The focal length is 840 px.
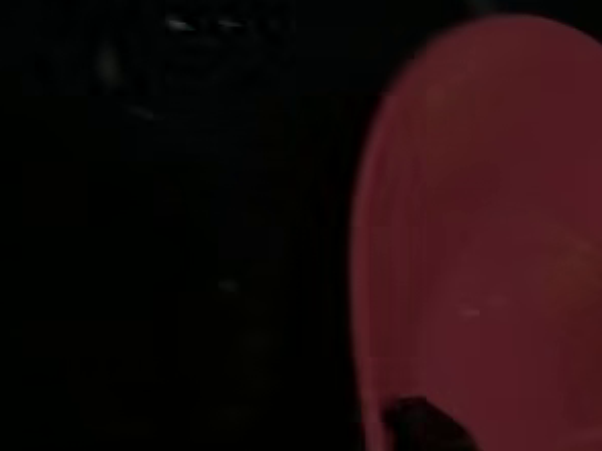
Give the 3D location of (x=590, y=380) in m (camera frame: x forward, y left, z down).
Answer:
(0.189, -0.067, 0.036)

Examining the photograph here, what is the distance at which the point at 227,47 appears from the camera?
0.476ft

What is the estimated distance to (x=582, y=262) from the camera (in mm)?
195

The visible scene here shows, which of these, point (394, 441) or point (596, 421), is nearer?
point (394, 441)

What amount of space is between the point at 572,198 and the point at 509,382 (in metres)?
0.052

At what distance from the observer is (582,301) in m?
0.192

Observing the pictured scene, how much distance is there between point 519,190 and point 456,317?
0.038m

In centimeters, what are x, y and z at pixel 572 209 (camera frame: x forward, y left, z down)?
(19.2, -6.3, -0.3)

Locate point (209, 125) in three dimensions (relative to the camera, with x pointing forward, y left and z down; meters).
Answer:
(0.136, 0.015, -0.016)

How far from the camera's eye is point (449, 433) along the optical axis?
90 millimetres

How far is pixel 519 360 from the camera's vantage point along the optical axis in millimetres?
166

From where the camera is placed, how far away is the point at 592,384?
0.188m

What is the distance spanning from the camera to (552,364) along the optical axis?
0.177 metres

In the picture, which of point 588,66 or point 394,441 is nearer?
point 394,441

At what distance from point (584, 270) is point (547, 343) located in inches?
1.08

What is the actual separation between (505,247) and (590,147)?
3.8 centimetres

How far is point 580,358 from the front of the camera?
0.187 m

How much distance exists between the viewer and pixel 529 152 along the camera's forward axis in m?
0.176

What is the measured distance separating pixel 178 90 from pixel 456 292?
0.061m

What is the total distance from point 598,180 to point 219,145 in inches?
3.96
